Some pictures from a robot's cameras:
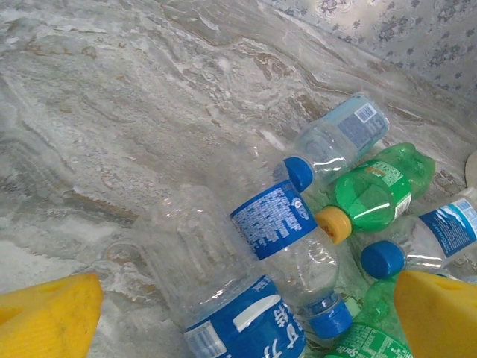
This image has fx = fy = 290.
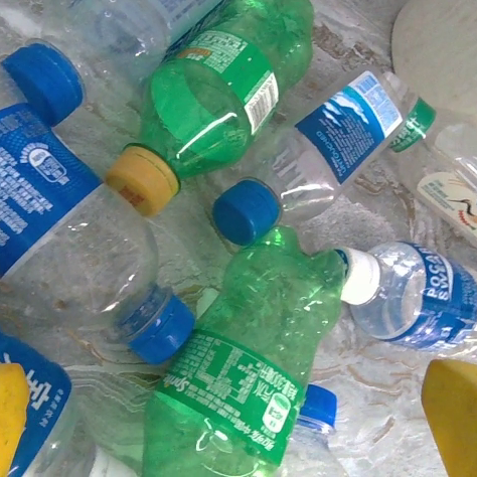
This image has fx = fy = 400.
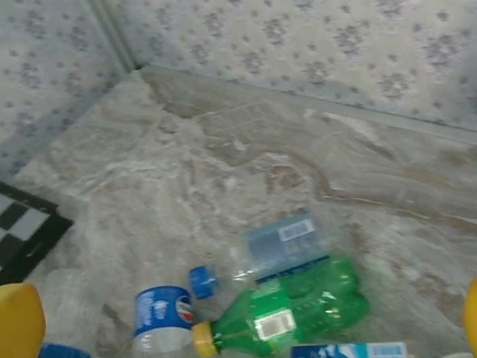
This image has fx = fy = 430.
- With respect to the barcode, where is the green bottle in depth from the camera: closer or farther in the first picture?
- Farther
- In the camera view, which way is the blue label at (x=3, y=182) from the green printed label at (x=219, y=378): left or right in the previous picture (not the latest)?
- Left
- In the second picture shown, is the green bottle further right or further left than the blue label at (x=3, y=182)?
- Right
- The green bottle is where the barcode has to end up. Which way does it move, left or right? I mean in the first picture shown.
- Right
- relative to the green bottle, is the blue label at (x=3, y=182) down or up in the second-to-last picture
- Up
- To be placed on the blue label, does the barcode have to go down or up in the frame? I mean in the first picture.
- Up
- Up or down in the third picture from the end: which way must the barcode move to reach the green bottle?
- Up
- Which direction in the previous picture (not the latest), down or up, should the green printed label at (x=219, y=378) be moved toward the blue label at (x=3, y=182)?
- Up
